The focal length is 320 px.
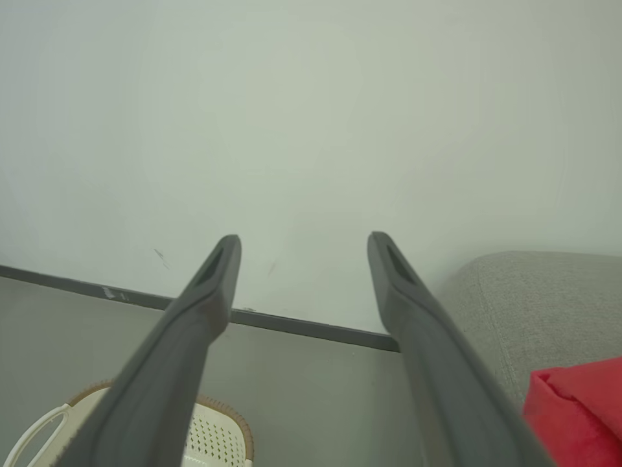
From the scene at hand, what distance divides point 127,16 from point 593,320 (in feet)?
2.085

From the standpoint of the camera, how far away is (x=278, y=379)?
2.012ft

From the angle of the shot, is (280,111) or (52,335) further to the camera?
(52,335)

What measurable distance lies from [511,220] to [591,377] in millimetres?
304

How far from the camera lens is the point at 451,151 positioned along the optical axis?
16.67 inches

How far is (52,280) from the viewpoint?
2.623ft

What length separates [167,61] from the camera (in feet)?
1.400

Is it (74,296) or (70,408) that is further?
(74,296)

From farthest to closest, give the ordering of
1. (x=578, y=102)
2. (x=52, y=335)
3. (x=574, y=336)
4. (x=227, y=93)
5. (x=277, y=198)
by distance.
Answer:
1. (x=52, y=335)
2. (x=277, y=198)
3. (x=227, y=93)
4. (x=578, y=102)
5. (x=574, y=336)

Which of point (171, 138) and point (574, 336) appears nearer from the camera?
point (574, 336)

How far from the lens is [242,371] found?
0.625m

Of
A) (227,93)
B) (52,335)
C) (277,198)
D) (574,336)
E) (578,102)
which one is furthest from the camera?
(52,335)

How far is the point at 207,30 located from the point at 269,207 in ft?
0.864

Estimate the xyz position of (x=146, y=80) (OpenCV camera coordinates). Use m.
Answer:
(-0.240, -0.225, 0.448)

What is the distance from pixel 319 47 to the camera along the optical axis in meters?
0.384

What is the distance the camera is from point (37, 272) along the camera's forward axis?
2.625 ft

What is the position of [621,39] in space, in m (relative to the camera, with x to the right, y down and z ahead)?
(0.314, -0.196, 0.324)

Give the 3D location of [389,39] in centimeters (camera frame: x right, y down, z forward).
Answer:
(8.9, -22.0, 36.6)

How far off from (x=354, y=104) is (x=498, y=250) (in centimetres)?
29.9

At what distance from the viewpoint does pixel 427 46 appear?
0.363 meters

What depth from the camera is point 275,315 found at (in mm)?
684

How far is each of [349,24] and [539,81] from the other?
219 mm

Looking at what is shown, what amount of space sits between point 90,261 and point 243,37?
24.95 inches
